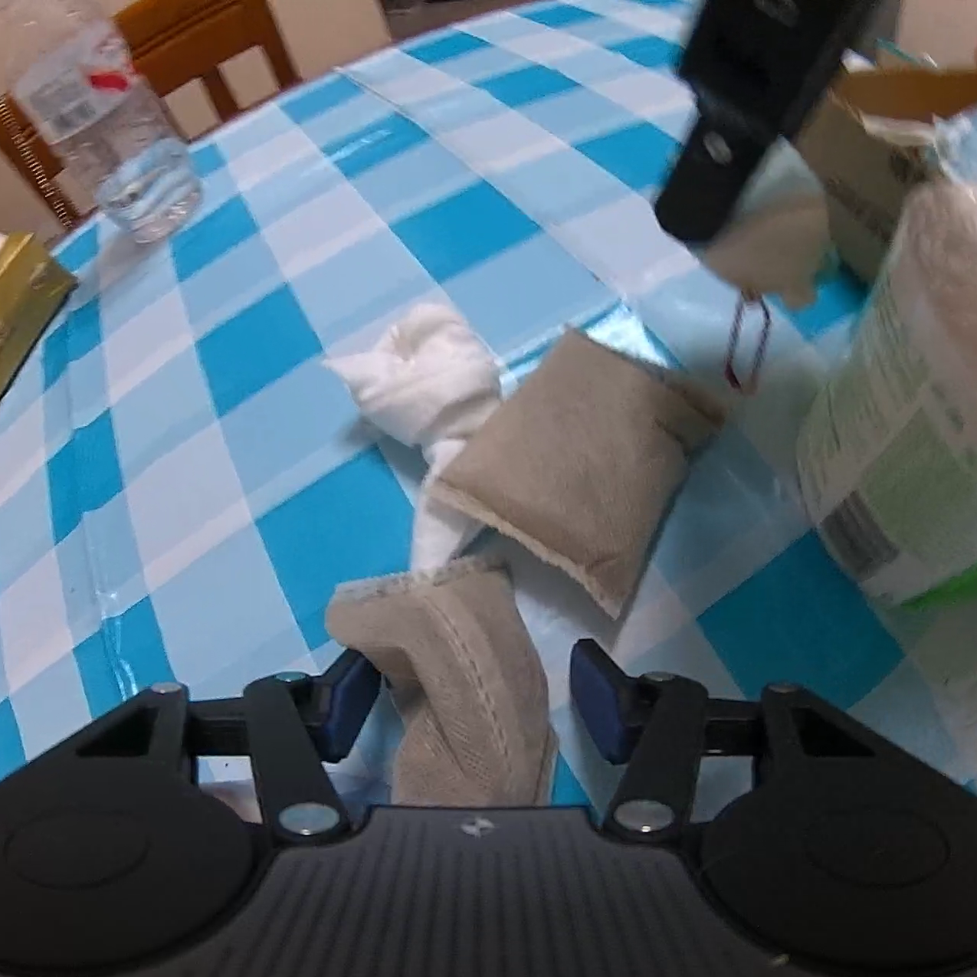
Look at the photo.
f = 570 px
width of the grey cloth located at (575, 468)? ~5.7 centimeters
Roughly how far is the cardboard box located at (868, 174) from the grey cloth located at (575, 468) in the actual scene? ~16.9 centimeters
